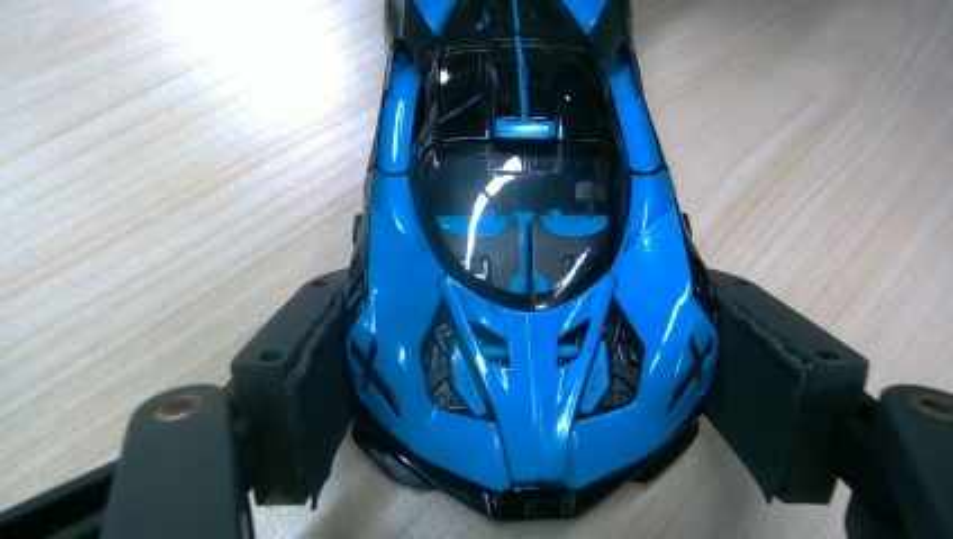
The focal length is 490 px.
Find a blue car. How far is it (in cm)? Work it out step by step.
Location: (531, 315)
Edges: (354, 259), (700, 259)
Size in pixels = 700 - 354 = 346 px
Real size ~ 5.9 cm
Distance = focal length * real size / size in pixels = 490 * 5.9 / 346 = 8.4 cm
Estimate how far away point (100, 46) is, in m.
0.161
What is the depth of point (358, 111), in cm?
14.6
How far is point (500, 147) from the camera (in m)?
0.086
